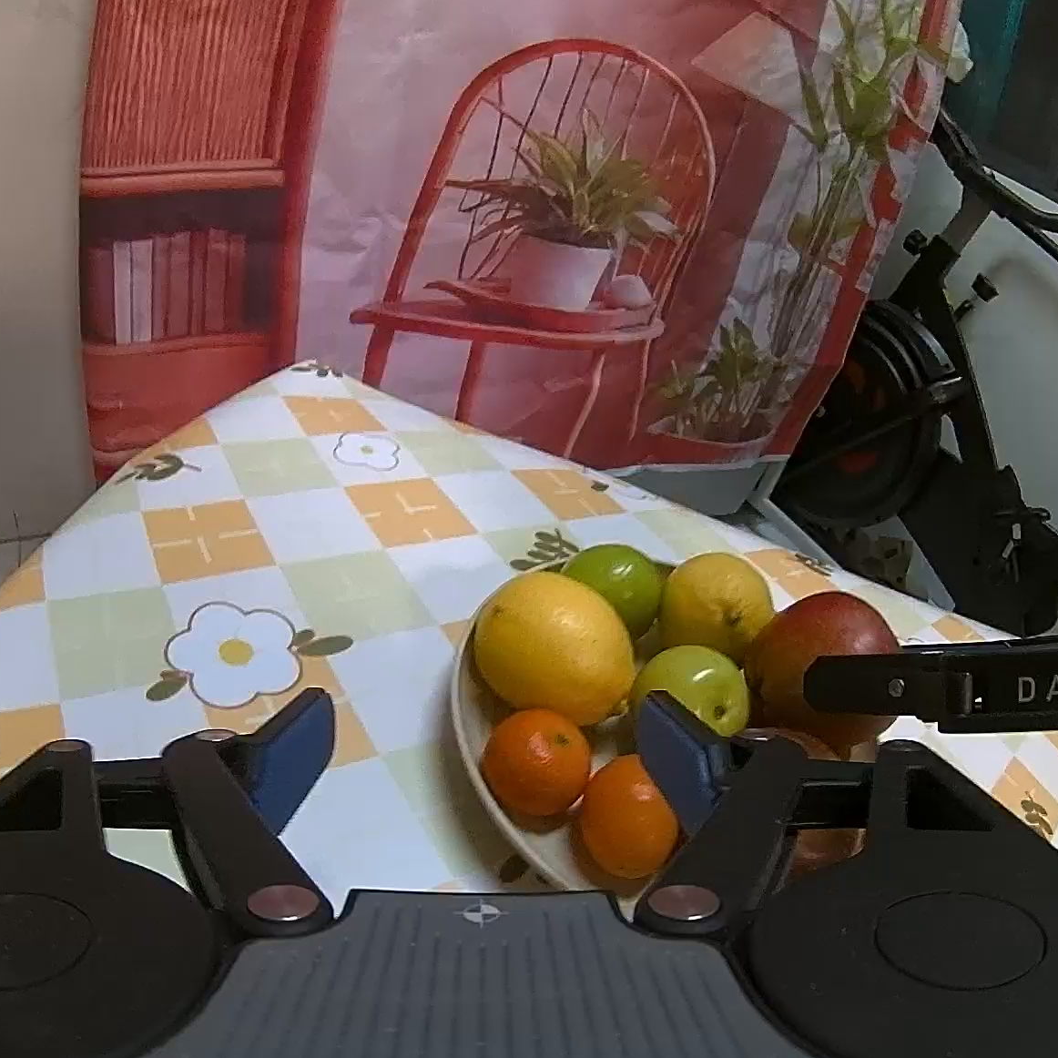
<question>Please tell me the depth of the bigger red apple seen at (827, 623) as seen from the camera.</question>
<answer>23.7 centimetres</answer>
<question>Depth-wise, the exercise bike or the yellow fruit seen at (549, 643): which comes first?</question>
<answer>the yellow fruit</answer>
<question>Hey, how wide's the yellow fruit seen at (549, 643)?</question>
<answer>6.2 centimetres</answer>
